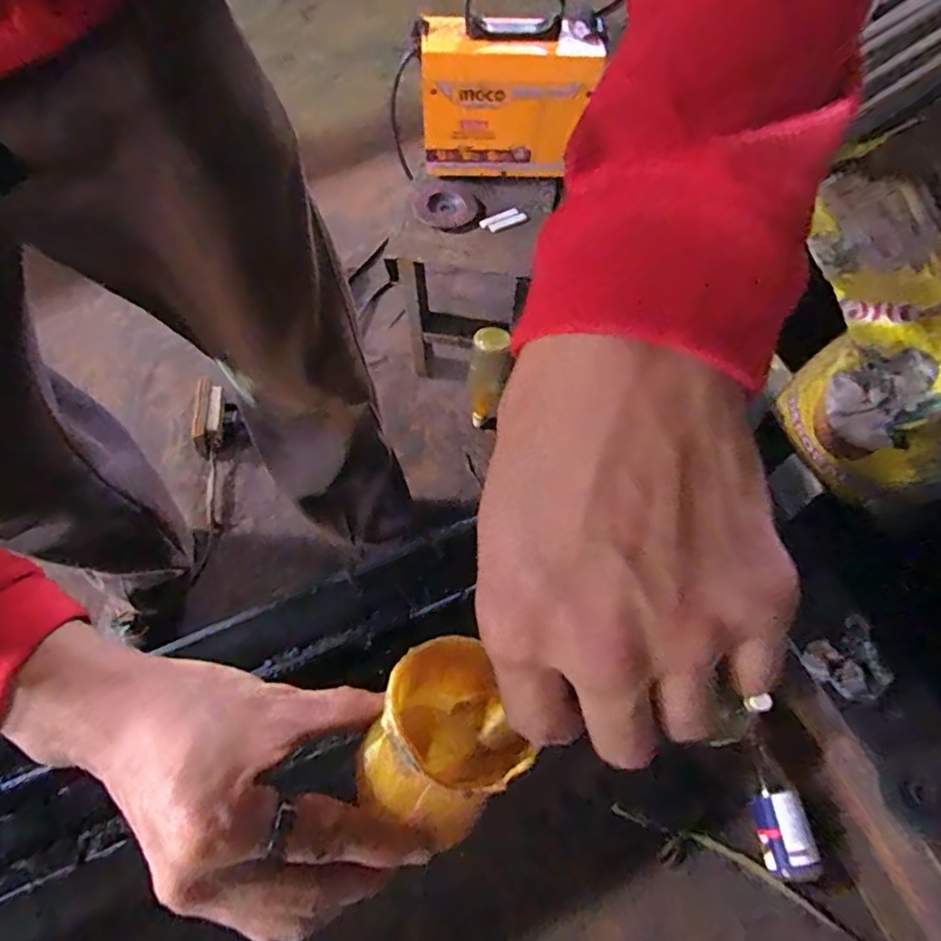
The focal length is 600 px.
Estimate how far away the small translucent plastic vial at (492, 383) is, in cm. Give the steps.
Endpoints: (495, 326), (481, 429)
Physical span ≈ 17.5 cm
Span in pixels = sqrt((495 - 481)^2 + (429 - 326)^2) = 104 px
Distance = focal length * physical span / span in pixels = 600 * 17.5 / 104 = 101.0 cm
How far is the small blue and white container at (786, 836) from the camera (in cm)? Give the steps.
Endpoints: (772, 791), (800, 883)
Physical span ≈ 12.1 cm
Span in pixels = sqrt((800 - 772)^2 + (883 - 791)^2) = 96 px
Distance = focal length * physical span / span in pixels = 600 * 12.1 / 96 = 75.6 cm
